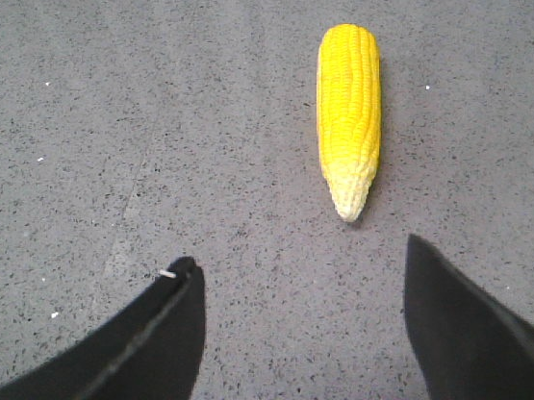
Looking at the corn, how wide is it in cm? Just the number. Answer: 4.5
Please report the distance between the lens and the corn. [cm] Just the number. Answer: 36.6
